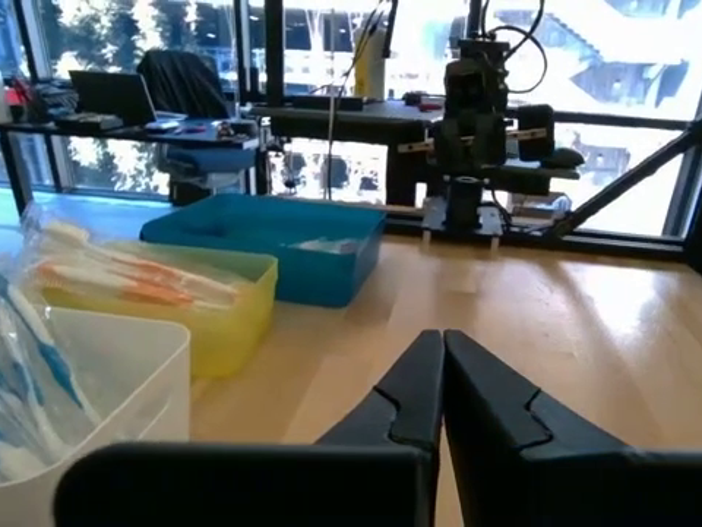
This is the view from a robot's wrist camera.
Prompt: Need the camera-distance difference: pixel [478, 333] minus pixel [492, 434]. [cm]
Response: approx. 42cm

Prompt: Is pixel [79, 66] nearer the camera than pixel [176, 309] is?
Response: no

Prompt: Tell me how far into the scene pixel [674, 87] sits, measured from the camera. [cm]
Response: approx. 267cm

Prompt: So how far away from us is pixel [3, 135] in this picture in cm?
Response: approx. 258cm

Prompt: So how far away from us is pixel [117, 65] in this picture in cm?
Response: approx. 348cm

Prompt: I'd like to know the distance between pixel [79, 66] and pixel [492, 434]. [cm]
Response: approx. 424cm

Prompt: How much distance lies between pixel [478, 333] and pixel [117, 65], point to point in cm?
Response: approx. 377cm

